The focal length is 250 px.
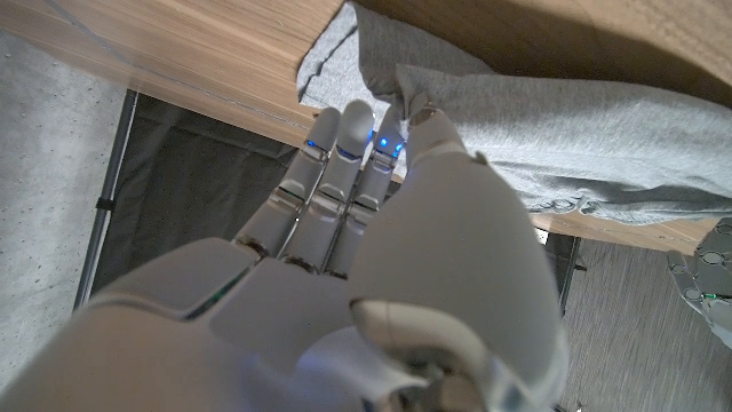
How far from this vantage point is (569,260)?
3.424 ft

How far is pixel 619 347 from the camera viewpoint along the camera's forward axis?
1485 mm

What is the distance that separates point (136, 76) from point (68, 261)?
1.653ft

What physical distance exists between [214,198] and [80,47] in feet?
1.188

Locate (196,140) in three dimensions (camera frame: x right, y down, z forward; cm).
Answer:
(-44.6, -18.0, 68.3)

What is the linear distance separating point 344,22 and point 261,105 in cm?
30.4

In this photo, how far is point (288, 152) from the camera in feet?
2.448

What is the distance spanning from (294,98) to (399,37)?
0.239 metres

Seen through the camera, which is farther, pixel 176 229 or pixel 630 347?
pixel 630 347

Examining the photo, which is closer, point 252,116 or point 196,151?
point 252,116

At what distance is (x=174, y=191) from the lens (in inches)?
26.59

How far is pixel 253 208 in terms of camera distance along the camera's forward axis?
0.726 m

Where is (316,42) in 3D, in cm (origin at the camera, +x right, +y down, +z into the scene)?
(-3.7, -13.0, 21.0)

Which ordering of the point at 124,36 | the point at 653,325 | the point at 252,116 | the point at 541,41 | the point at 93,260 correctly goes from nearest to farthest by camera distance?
the point at 541,41 < the point at 124,36 < the point at 252,116 < the point at 93,260 < the point at 653,325

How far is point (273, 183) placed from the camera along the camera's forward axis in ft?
2.422

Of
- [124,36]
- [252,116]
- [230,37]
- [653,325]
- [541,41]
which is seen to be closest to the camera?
[541,41]

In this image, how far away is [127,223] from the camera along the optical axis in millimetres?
652

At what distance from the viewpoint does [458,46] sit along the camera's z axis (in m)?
0.170

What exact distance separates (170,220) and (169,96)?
0.958 ft

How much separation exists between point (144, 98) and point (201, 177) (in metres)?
0.223

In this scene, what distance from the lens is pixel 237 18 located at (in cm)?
21.3

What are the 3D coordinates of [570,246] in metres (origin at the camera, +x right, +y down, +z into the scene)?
(0.857, 0.130, 1.039)

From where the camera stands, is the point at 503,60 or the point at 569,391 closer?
the point at 503,60
